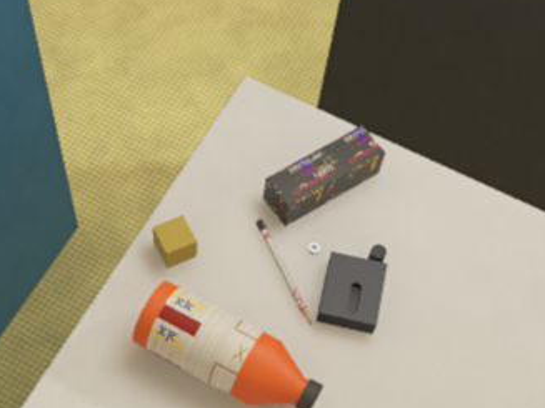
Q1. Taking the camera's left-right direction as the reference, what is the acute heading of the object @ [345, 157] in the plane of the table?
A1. 35 deg

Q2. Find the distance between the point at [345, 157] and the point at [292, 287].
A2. 14.2 centimeters

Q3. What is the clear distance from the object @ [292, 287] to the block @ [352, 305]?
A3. 0.6 centimeters

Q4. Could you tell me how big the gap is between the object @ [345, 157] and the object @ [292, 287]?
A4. 1.6 centimeters

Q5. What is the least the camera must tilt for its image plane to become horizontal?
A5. 31 deg

